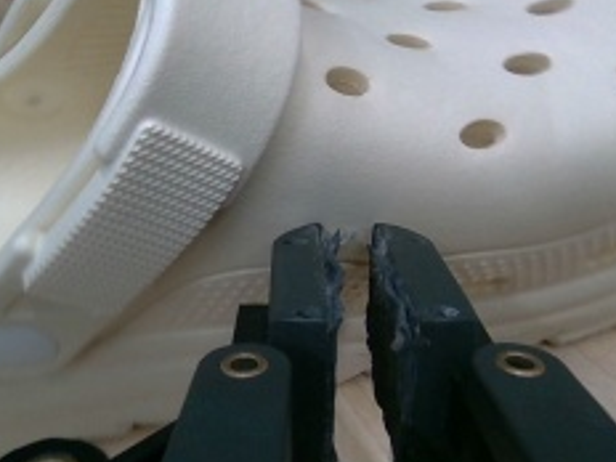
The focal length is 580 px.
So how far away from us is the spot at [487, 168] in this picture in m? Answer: 0.102 meters
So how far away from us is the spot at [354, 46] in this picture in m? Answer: 0.108 meters
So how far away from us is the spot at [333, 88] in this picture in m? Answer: 0.103 meters
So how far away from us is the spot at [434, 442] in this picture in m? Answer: 0.077 meters
